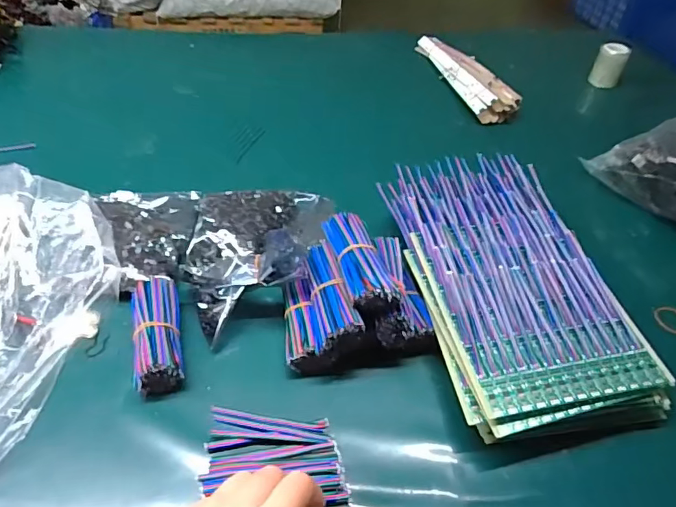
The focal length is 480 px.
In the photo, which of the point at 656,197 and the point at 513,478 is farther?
the point at 656,197

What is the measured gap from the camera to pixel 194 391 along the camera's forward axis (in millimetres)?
415

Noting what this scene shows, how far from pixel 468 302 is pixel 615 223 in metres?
0.362

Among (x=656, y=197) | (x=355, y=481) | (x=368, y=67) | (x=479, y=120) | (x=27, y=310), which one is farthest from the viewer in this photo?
(x=368, y=67)

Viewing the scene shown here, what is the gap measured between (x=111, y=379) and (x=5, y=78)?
637 mm

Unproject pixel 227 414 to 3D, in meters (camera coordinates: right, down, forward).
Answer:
(-0.092, 0.134, 0.399)

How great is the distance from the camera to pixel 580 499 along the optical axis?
1.223 ft

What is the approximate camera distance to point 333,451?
14.58 inches

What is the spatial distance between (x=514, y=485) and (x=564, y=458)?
52 millimetres

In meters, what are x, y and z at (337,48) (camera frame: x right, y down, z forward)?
(-0.002, -0.403, 0.943)

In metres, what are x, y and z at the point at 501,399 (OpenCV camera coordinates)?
(0.128, 0.114, 0.374)

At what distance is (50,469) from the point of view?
36.3 centimetres

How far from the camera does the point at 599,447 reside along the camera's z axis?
409mm

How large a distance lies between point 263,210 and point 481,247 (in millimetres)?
239

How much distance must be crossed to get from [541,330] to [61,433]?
16.02 inches

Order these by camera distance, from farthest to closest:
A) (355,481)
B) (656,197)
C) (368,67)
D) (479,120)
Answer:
(368,67) → (479,120) → (656,197) → (355,481)

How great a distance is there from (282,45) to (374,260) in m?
0.667

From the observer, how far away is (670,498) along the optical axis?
0.378m

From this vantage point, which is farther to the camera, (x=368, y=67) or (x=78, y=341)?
(x=368, y=67)

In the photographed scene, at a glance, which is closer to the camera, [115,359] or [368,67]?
[115,359]

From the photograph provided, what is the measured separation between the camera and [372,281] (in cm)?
40.3

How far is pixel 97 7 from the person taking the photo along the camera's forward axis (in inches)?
83.40

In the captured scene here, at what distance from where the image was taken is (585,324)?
0.427 metres
